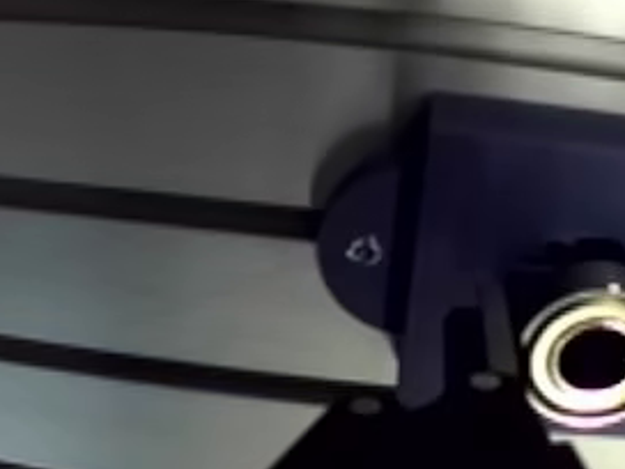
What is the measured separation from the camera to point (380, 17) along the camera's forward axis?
0.650 ft

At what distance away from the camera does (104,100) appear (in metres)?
0.208

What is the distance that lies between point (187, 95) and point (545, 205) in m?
0.087

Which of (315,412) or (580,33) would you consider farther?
(315,412)

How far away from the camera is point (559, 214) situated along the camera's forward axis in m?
0.180

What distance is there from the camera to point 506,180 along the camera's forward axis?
178 mm

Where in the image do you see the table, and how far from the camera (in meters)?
[47, 88], 0.209 meters

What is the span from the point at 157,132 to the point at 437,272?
0.076 meters

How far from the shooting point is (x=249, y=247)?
0.726ft

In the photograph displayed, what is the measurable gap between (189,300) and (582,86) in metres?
0.113

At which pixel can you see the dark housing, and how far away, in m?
[575, 191], 0.177 m

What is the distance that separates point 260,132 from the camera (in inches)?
8.16

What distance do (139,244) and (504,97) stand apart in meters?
0.099

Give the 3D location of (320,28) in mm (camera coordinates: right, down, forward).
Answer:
(1, -47, 201)

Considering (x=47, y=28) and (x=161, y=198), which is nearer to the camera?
(x=47, y=28)

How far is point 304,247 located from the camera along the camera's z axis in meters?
0.219

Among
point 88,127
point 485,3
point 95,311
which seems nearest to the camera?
point 485,3

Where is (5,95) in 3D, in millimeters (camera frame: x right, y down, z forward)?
(-78, -34, 211)

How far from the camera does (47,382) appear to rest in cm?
24.9
